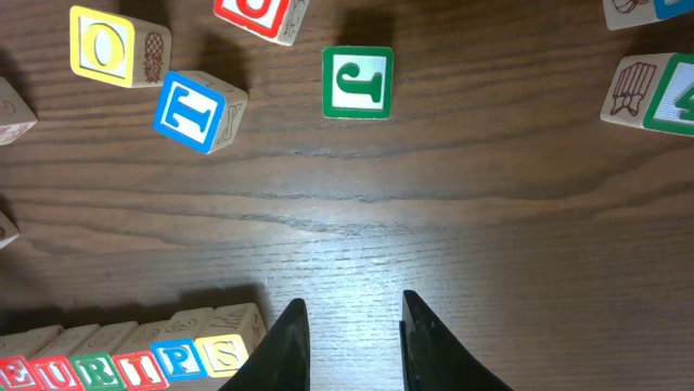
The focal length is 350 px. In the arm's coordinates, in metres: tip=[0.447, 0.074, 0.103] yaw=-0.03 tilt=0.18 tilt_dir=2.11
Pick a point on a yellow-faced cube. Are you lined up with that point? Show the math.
Yellow-faced cube: pixel (230, 337)
Where the gripper would land: (363, 201)
Offset right in the picture ~ -0.076 m
Offset up in the picture ~ -0.078 m
Picture right, in the arm's axes = (cos(yaw), sin(yaw)) = (cos(-0.03), sin(-0.03)) = (1.000, -0.030)
Picture up, in the arm's axes = (-sin(yaw), cos(yaw)) = (0.030, 1.000)
Move = offset right * picture right + offset up * picture up = -0.076 * (1.000, -0.030) + (-0.078) * (0.030, 1.000) = (-0.078, -0.076) m
New position = tip + move = (0.447, 0.074) + (-0.078, -0.076) = (0.369, -0.002) m
Length of the move = sqrt((-0.078)**2 + (-0.076)**2) = 0.109 m
Lined up (within 0.02 m)? 0.109 >= 0.02, so no
